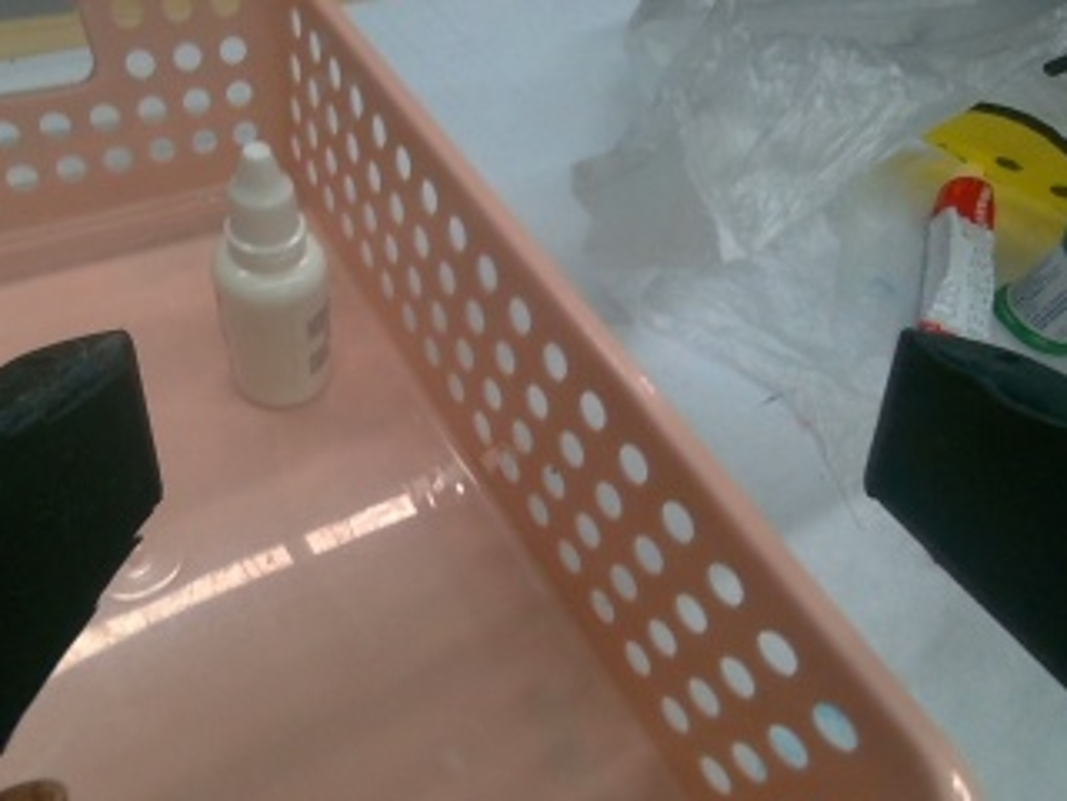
in this photo, which way does the white dropper bottle have to slide to end up at the red-capped tube: right or left?
Answer: right
Judging by depth from the camera, is the white dropper bottle farther or closer than the red-capped tube?
Answer: closer
Does the white dropper bottle span less than 5.2 centimetres in width?
Answer: Yes
